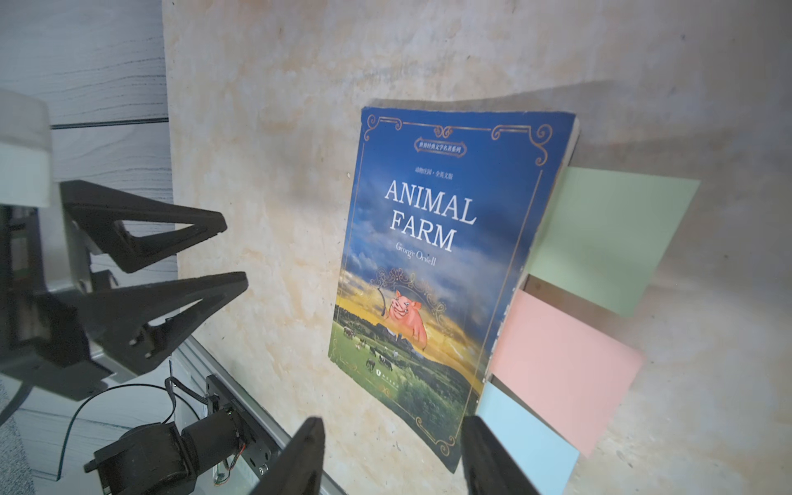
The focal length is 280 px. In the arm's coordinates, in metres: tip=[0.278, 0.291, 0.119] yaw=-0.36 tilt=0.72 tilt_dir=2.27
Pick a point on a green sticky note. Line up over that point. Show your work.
Green sticky note: pixel (614, 215)
Spot straight below the gripper: (483, 334)
Error right in the image ≈ 0.054 m
Error up in the image ≈ 0.065 m
Image right, in the arm's axes = (cos(yaw), sin(yaw)) = (cos(-0.36), sin(-0.36)) = (0.936, -0.352)
Image up, in the arm's axes = (-sin(yaw), cos(yaw)) = (0.352, 0.936)
Move = error right * image right + error up * image up = 0.054 * (0.936, -0.352) + 0.065 * (0.352, 0.936) = (0.073, 0.042) m
New position = tip + move = (0.278, 0.291) + (0.073, 0.042) = (0.351, 0.333) m
Length of the move = sqrt(0.073^2 + 0.042^2) = 0.084 m
Lined up before the move (within 0.02 m)? 0.084 >= 0.02, so no
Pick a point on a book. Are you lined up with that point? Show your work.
Book: pixel (455, 174)
Spot straight below the gripper: (483, 334)
Error right in the image ≈ -0.021 m
Error up in the image ≈ 0.087 m
Image right, in the arm's axes = (cos(yaw), sin(yaw)) = (cos(-0.36), sin(-0.36)) = (0.936, -0.352)
Image up, in the arm's axes = (-sin(yaw), cos(yaw)) = (0.352, 0.936)
Move = error right * image right + error up * image up = -0.021 * (0.936, -0.352) + 0.087 * (0.352, 0.936) = (0.011, 0.089) m
New position = tip + move = (0.278, 0.291) + (0.011, 0.089) = (0.289, 0.380) m
Length of the move = sqrt(0.011^2 + 0.089^2) = 0.090 m
Lined up (within 0.02 m)? 0.090 >= 0.02, so no
